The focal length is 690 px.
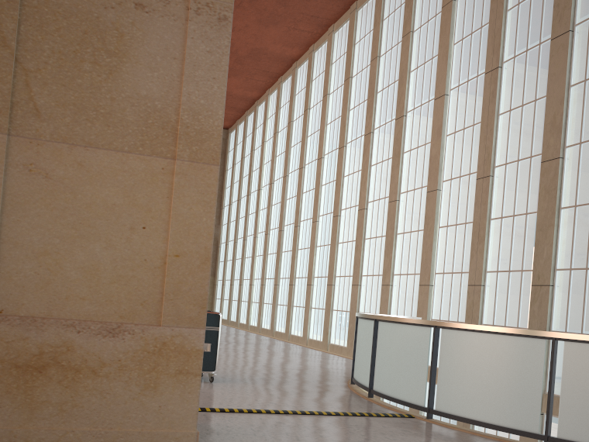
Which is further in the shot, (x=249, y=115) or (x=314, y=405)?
(x=249, y=115)

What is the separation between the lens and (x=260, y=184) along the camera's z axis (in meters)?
50.6

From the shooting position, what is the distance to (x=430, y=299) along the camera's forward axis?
81.1 ft

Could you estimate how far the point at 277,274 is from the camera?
43.8 metres

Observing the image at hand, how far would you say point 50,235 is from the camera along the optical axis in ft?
26.7

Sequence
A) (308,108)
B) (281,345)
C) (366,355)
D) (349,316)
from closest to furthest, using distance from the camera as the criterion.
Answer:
(366,355), (281,345), (349,316), (308,108)

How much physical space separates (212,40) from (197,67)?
400 millimetres

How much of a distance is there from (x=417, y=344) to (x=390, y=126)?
1880 centimetres

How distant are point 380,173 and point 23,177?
23.6m

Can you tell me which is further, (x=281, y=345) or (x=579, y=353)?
(x=281, y=345)

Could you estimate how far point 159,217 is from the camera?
8.55m

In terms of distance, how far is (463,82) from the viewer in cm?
2474

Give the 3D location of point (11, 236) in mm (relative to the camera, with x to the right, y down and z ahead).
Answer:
(-3265, 181, 8014)

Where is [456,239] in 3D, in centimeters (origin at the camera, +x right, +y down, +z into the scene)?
(561, 66, 2365)

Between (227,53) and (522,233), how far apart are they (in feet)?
45.0

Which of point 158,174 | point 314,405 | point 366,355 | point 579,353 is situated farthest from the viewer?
point 366,355

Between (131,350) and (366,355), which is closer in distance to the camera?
(131,350)

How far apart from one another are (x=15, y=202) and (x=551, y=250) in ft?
48.2

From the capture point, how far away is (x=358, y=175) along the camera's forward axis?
108 feet

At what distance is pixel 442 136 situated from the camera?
25391mm

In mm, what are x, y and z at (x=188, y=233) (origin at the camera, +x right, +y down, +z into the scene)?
(-1317, 154, 8609)

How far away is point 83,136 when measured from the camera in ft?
27.5

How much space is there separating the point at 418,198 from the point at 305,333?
13.2 m
